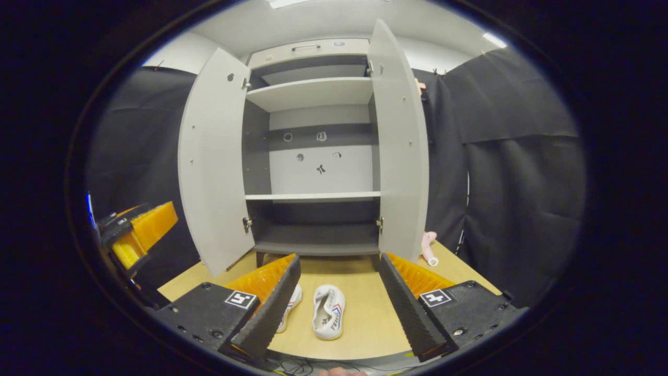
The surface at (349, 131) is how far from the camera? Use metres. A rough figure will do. 0.75 m
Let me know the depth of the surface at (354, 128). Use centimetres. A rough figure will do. 75 cm
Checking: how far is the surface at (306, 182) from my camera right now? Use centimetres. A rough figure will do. 81 cm
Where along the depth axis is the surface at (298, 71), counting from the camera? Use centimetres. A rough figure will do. 56 cm
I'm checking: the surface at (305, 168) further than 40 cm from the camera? Yes
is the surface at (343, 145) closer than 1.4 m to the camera Yes
